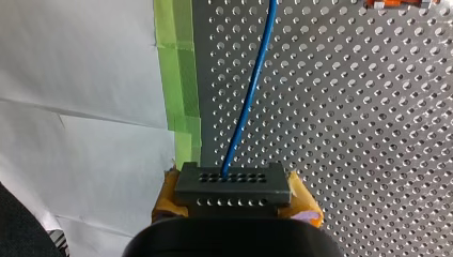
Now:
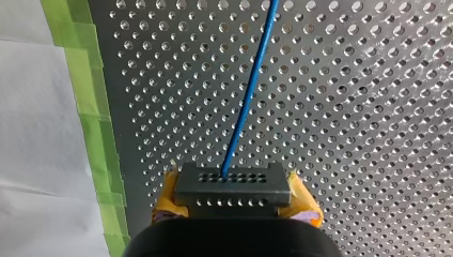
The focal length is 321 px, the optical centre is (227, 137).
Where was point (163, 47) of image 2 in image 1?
[249, 135]
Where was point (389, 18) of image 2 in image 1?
[424, 127]
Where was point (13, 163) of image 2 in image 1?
[111, 210]
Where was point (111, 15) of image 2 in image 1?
[214, 113]
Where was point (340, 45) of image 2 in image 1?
[386, 142]
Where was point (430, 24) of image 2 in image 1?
out of view
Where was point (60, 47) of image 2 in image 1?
[171, 131]
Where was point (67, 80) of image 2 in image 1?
[172, 154]
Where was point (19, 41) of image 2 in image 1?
[142, 125]
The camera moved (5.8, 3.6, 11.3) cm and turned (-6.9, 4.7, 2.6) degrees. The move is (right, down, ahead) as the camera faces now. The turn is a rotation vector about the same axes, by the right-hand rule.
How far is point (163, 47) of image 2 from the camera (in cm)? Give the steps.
Match in image 1: (249, 135)
Lens distortion: small
With the camera's turn undone = (249, 135) rotated by (6.9, -4.7, -2.6) degrees = (222, 96)
Shift in x = 222 - 163 = 59 px
Pixels from centre = 222 - 227 = -5 px
Depth = (focal length * move right - pixels from centre * move ahead) / shift = (321 * 5.8 - (-5) * 11.3) / 59 = (1861.8 - (-56.5)) / 59 = 1918.3 / 59 = 32.5 cm
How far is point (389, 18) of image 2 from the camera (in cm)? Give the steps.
Match in image 1: (424, 127)
Lens distortion: small
With the camera's turn undone = (424, 127) rotated by (6.9, -4.7, -2.6) degrees = (390, 81)
Shift in y = 81 - 18 = 63 px
Pixels from centre = 81 - 137 = -56 px
Depth = (focal length * move down - pixels from centre * move ahead) / shift = (321 * 3.6 - (-56) * 11.3) / 63 = (1155.6 - (-632.8)) / 63 = 1788.4 / 63 = 28.4 cm
